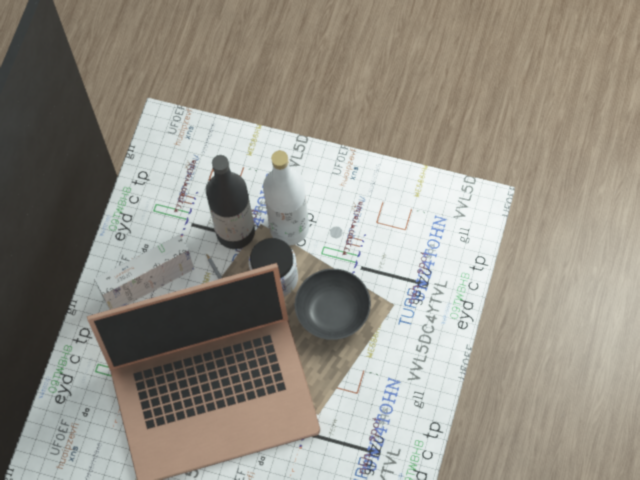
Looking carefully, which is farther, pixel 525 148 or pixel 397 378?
pixel 525 148

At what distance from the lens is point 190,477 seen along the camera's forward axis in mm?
2821

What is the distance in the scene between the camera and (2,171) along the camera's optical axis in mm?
2854

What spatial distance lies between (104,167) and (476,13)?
3.442 feet

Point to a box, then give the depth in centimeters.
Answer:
(145, 273), 288.1 centimeters

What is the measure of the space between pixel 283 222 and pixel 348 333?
9.34 inches

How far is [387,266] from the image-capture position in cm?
296.7

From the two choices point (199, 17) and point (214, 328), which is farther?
point (199, 17)

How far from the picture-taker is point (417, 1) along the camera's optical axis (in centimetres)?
392.1

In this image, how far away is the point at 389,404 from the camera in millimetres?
2860

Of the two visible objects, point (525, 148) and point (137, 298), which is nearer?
point (137, 298)

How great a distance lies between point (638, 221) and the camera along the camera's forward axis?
366.3 centimetres

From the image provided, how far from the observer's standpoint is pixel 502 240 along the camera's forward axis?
365.7 cm

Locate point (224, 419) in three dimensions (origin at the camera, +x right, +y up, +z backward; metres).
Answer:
(-0.174, -0.326, -2.848)

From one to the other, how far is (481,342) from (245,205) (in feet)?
3.009

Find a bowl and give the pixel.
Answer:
[332, 303]

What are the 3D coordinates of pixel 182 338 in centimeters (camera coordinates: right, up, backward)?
(-25.1, -18.0, -286.6)

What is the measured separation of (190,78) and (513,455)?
3.992 feet

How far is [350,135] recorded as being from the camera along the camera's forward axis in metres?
3.780
